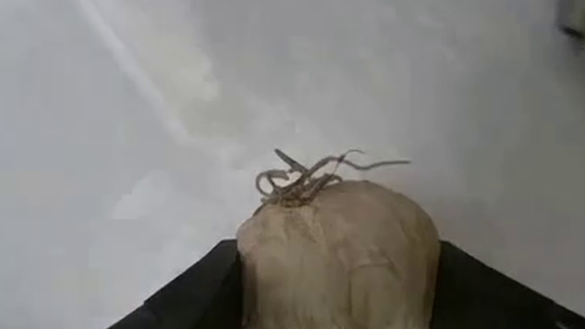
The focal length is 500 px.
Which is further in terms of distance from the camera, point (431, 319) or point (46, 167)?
point (46, 167)

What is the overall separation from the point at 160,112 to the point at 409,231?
0.403 feet

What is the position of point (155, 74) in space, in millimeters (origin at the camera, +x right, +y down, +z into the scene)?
(-52, -34, 190)

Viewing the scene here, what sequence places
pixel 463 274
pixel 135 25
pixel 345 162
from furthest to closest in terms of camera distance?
pixel 135 25 > pixel 345 162 > pixel 463 274

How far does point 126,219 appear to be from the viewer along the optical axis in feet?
0.601

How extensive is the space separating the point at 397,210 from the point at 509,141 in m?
0.076

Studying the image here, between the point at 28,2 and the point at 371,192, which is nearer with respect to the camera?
the point at 371,192

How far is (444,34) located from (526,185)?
0.180 feet

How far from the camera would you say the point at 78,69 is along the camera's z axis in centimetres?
20.0

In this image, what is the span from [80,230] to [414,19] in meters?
0.144

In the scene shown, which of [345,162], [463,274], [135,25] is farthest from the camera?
[135,25]

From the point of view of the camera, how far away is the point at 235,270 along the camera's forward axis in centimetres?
9.0

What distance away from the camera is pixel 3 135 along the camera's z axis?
0.675ft

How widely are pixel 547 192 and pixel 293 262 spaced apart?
0.315ft

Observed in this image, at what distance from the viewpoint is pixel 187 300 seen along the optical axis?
7.5cm

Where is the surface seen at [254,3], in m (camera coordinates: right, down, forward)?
(-0.014, -0.059, 0.183)

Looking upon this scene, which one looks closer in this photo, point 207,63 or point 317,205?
point 317,205

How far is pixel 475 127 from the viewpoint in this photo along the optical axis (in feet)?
0.512

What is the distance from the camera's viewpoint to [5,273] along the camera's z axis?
19.4 cm

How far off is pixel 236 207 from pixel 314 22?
70 millimetres

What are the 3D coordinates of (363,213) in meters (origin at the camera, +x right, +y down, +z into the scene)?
(0.013, 0.009, 0.092)

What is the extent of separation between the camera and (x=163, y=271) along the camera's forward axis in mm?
176

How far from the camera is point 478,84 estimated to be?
158 millimetres
